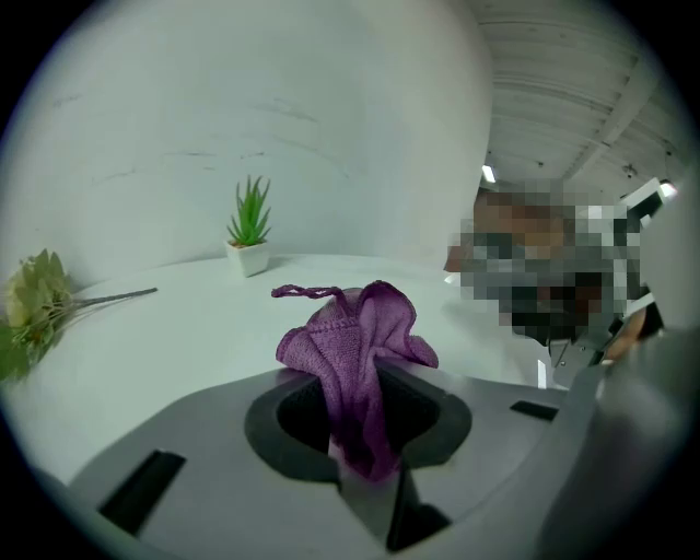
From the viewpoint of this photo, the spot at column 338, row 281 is 10 inches away.
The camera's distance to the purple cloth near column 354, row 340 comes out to 4 inches.
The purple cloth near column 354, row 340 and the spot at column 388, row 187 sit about 19 inches from each other.
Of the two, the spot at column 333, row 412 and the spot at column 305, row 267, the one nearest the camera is the spot at column 333, row 412.
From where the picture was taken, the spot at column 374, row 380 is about 4 inches away.
